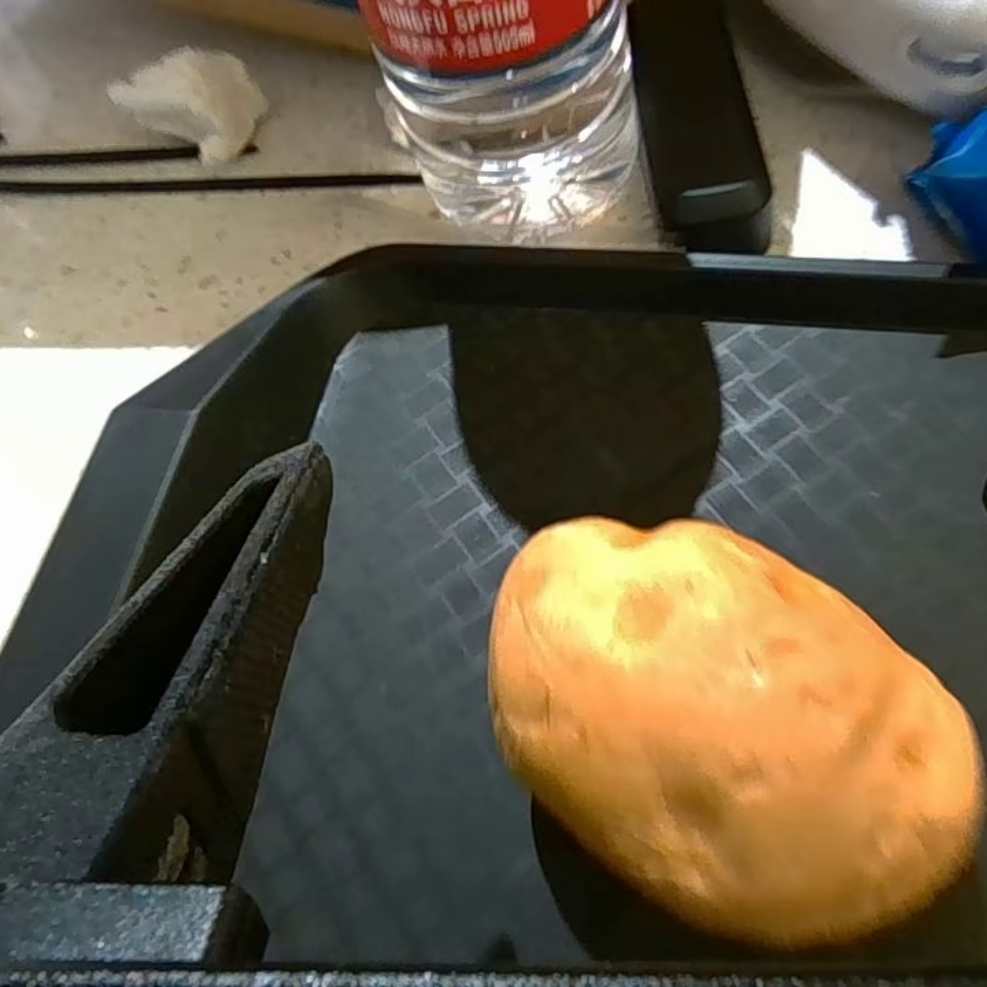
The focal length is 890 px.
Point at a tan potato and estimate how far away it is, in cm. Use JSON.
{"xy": [742, 745], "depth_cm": 13.5}
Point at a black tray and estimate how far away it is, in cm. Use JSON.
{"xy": [607, 388], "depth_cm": 24.1}
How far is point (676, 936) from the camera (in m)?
0.17
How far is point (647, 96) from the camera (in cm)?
27.1
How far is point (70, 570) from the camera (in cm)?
20.6
